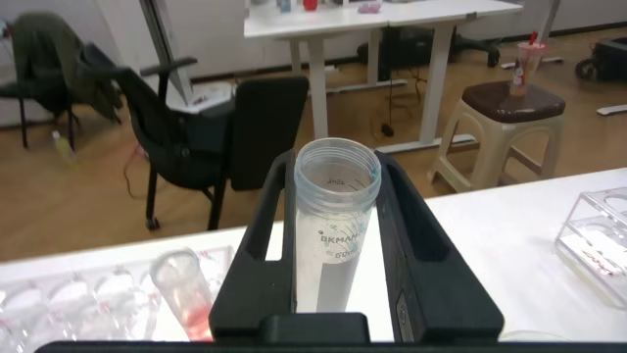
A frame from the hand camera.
**Question:** distance from camera to the reddish tube at [183, 294] in meters?
**Answer:** 0.21

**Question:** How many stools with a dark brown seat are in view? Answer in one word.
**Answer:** One

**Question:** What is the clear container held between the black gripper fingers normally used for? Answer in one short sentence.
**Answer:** It is normally used to hold liquid samples in a lab.

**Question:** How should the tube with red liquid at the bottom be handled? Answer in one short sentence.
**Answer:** Keep it upright and grip it gently so that the liquid doesn't spill.

**Question:** Say the depth of the surface at [219, 58]. Report lengths in meters.
**Answer:** 2.87

